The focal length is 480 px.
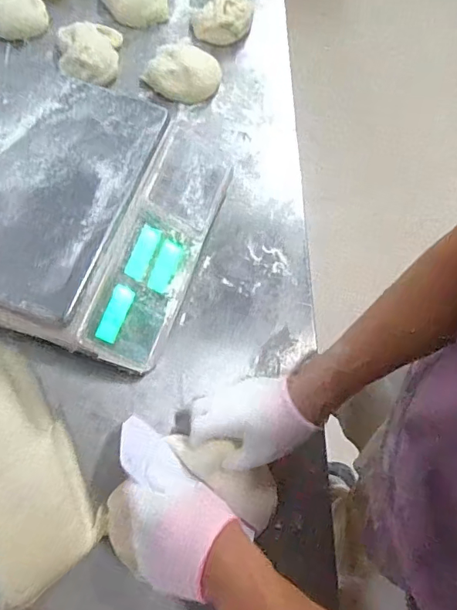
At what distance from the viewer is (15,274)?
1.764 feet

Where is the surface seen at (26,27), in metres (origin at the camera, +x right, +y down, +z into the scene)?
(-0.334, -0.459, 0.790)

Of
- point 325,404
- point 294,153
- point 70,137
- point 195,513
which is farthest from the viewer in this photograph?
point 294,153

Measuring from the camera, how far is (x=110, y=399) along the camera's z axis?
63.5 centimetres

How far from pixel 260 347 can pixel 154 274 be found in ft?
0.56

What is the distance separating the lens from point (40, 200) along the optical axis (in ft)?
1.85

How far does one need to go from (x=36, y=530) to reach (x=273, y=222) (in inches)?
19.29

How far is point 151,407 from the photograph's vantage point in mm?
641

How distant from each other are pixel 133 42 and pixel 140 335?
20.82 inches

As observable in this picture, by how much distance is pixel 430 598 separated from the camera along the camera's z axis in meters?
0.31

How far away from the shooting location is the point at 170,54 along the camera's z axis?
2.441ft

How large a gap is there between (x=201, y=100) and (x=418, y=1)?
0.38 meters

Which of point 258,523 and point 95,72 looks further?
point 95,72

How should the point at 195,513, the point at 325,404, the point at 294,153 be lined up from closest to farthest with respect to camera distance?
the point at 195,513, the point at 325,404, the point at 294,153

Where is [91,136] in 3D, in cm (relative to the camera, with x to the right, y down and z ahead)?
(-17.0, -20.9, 59.1)

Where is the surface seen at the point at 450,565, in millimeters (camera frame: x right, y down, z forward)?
(141, 165, 303)

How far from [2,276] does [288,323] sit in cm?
35.8

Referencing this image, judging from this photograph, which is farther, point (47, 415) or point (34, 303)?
point (47, 415)

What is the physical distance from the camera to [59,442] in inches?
23.15

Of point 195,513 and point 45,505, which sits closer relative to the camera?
point 195,513

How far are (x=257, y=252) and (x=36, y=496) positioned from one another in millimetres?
413

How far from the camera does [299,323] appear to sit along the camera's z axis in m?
0.65

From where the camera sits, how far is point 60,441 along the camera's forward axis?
0.59 m
